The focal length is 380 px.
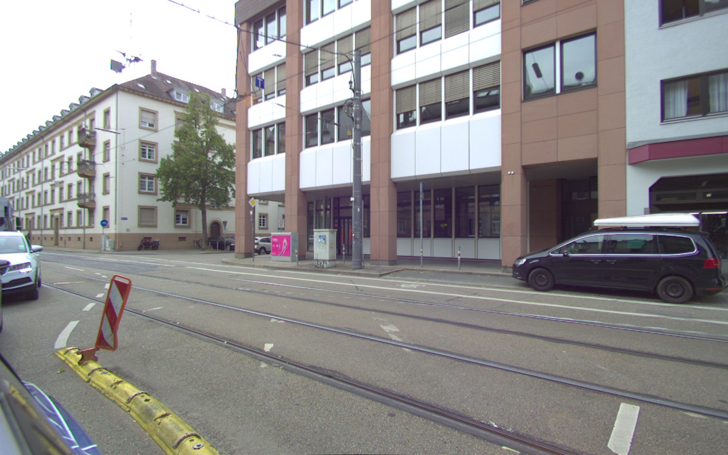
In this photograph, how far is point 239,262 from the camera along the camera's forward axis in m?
21.5

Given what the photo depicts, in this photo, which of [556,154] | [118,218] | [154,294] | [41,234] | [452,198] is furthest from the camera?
[41,234]

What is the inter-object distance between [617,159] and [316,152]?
43.5 feet

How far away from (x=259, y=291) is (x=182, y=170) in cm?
2737

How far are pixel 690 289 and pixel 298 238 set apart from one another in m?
15.9

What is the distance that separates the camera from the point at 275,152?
22.3 m

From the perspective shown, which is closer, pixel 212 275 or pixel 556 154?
pixel 556 154

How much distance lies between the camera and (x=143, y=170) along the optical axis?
37.4 meters

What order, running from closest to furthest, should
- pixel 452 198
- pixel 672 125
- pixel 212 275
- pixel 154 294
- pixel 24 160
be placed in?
pixel 154 294
pixel 672 125
pixel 212 275
pixel 452 198
pixel 24 160

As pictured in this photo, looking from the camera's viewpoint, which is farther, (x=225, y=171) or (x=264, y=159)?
(x=225, y=171)

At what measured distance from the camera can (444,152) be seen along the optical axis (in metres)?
15.3

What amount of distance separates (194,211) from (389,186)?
3126cm

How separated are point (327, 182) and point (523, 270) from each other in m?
11.1

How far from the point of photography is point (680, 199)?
13675 millimetres

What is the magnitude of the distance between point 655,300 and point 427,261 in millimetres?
10958

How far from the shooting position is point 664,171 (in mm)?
10884

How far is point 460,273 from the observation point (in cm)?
1423

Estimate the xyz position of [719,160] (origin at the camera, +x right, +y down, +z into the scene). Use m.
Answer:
(9.72, -1.73, 10.19)

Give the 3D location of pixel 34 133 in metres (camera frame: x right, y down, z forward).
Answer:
(-48.48, -13.50, 56.58)

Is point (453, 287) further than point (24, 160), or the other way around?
point (24, 160)

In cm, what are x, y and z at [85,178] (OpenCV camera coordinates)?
(-2922, -494, 4051)

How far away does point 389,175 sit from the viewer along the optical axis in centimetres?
1686

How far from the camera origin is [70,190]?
45402 mm
